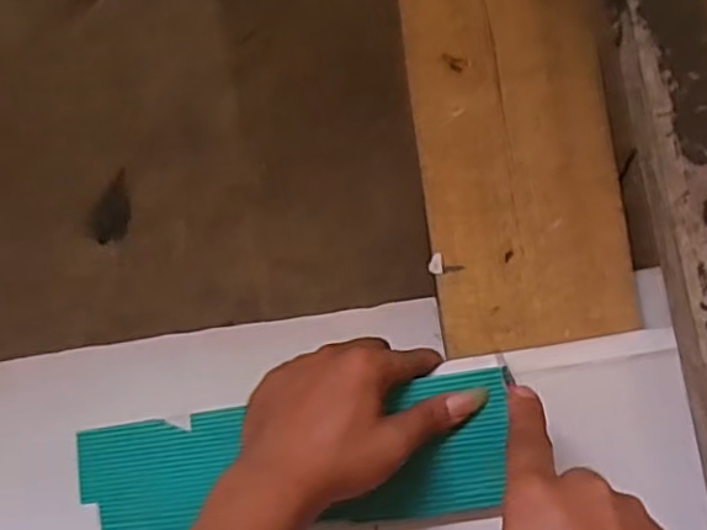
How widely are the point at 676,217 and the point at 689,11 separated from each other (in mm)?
128

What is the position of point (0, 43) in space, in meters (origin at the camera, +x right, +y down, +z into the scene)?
(-0.304, -0.190, 0.649)

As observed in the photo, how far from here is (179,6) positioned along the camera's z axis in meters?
0.643

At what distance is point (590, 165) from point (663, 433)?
0.177 m

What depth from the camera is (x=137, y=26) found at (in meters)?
0.649

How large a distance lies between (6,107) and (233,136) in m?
0.202

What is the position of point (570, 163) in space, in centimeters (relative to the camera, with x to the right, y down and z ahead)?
(14.4, -6.7, 51.3)

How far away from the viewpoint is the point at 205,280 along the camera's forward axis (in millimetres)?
609

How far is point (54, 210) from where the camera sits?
0.631 m

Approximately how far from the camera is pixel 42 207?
0.633 m

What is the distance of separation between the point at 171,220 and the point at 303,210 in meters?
0.111

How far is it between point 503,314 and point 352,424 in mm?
139

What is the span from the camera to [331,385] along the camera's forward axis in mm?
439

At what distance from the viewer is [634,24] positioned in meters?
0.485

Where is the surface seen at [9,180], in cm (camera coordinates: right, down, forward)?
(-29.2, -7.1, 63.7)

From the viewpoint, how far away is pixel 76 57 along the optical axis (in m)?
0.649

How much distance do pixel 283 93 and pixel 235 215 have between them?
0.351 ft

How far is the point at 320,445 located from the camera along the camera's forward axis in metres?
0.415
